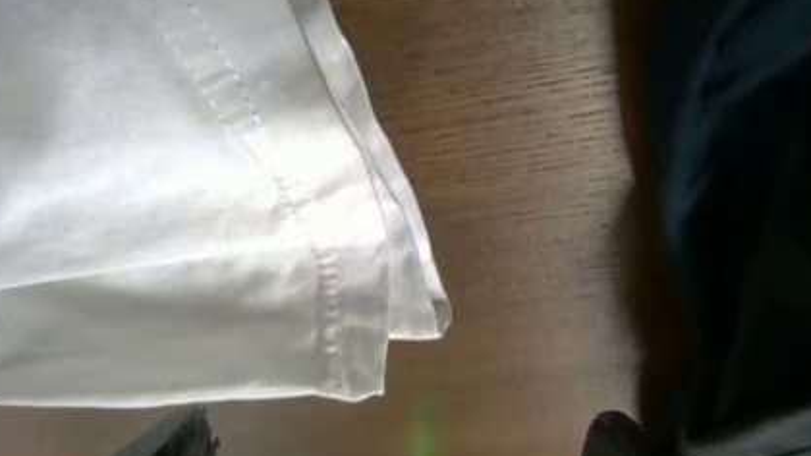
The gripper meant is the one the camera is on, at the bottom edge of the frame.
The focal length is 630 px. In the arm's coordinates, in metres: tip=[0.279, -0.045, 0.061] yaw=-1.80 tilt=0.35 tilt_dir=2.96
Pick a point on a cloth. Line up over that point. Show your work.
Cloth: at (105, 225)
Spot straight below the gripper: (394, 145)
Offset right in the image ≈ -0.072 m
Offset up in the image ≈ -0.020 m
Image right, in the arm's axes = (cos(yaw), sin(yaw)) = (cos(-1.80), sin(-1.80)) = (-0.227, -0.974)
Image up, in the arm's axes = (-sin(yaw), cos(yaw)) = (0.974, -0.227)
Move = offset right × image right + offset up × image up = -0.072 × (-0.227, -0.974) + (-0.020) × (0.974, -0.227) = (-0.003, 0.075) m
New position = tip + move = (0.279, -0.045) + (-0.003, 0.075) = (0.276, 0.030) m
Length of the move = √((-0.003)² + 0.075²) = 0.075 m
Lined up to begin with (within 0.02 m)? 0.075 ≥ 0.02, so no
